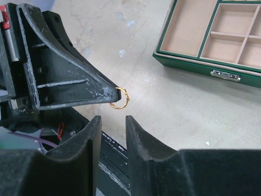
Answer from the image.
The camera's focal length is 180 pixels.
**How far must the arm move sideways so the gripper is aligned with the metal clasp @ column 225, row 75?**
151mm right to line up with the metal clasp @ column 225, row 75.

**What's the camera depth reading for the metal clasp @ column 225, row 75?**
Depth: 238mm.

